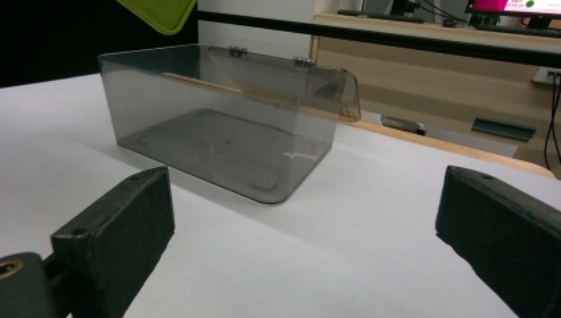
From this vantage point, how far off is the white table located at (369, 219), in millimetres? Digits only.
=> 256
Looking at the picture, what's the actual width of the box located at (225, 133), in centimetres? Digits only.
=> 25.4
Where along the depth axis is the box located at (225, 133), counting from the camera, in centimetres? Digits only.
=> 24.8
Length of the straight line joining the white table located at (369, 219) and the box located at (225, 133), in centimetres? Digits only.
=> 14.8
